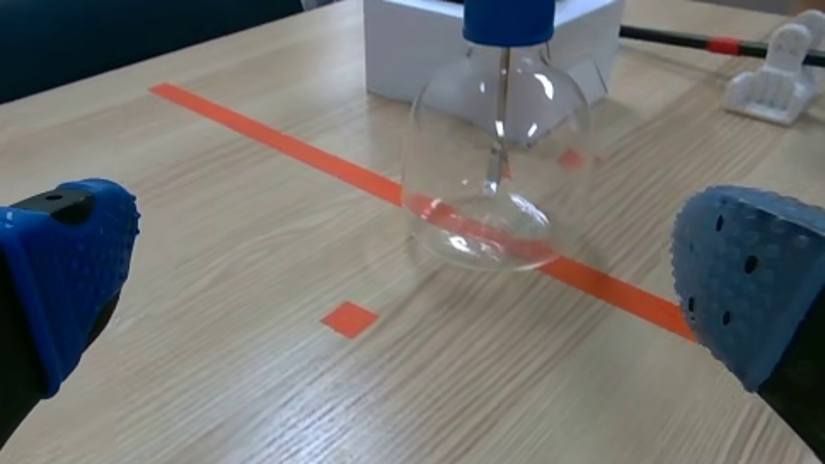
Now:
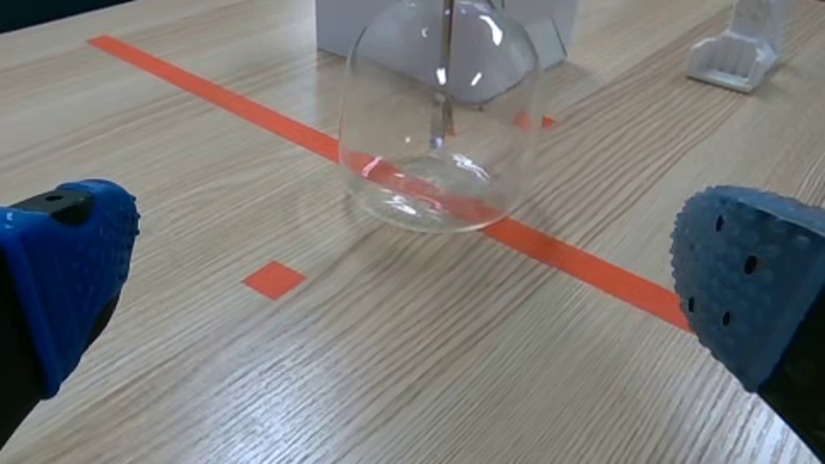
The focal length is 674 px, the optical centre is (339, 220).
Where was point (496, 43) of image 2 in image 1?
[549, 97]
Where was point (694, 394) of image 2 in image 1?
[751, 424]
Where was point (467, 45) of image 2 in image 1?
[523, 99]
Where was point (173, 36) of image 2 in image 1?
[229, 82]
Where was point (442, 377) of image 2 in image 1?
[513, 410]
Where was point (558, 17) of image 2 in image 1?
[598, 57]
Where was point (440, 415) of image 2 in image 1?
[514, 445]
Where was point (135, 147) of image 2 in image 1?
[207, 193]
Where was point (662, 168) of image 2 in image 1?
hidden
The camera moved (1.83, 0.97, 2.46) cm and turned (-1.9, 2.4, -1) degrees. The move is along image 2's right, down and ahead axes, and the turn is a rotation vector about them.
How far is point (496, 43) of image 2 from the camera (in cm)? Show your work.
Match in image 1: (549, 97)
Lens distortion: small
Without the rotation = (549, 97) rotated by (1.9, -2.4, 1) degrees = (522, 79)
Parallax in y = 79 - 43 = 36 px
Pixels from centre = 79 - 220 = -141 px
Depth = (focal length * move down - pixels from centre * move ahead) / parallax = (674 * 0.97 - (-141) * 2.46) / 36 = (653.78 - (-346.86)) / 36 = 1000.64 / 36 = 27.8 cm
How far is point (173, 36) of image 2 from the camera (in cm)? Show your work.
Match in image 1: (229, 82)
Lens distortion: small
Without the rotation = (229, 82) rotated by (1.9, -2.4, 1) degrees = (202, 55)
Parallax in x = 202 - 173 = 29 px
Pixels from centre = 202 - 339 = -137 px
Depth = (focal length * move right - pixels from centre * move ahead) / parallax = (674 * 1.83 - (-137) * 2.46) / 29 = (1233.42 - (-337.02)) / 29 = 1570.44 / 29 = 54.2 cm
